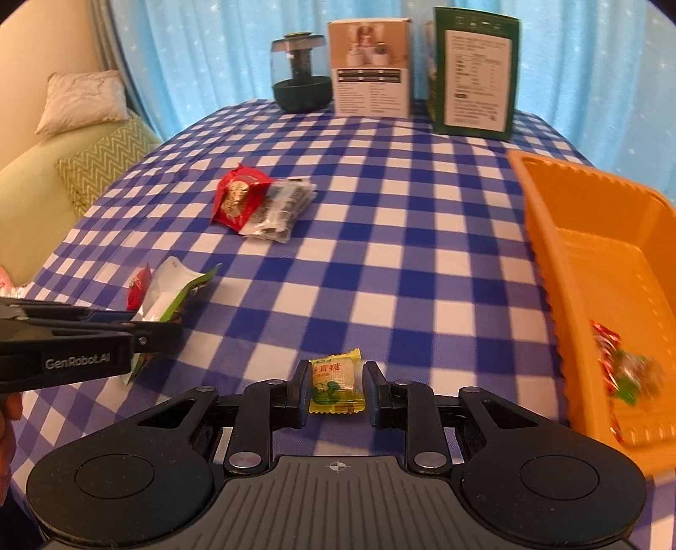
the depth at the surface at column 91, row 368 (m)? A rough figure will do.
0.10 meters
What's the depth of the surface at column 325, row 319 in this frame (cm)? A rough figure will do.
21 centimeters
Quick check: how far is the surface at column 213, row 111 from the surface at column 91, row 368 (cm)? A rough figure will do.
123 centimeters
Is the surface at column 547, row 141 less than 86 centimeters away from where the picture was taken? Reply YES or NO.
YES
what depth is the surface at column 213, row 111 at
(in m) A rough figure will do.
1.01 meters
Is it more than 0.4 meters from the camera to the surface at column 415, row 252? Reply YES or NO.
NO
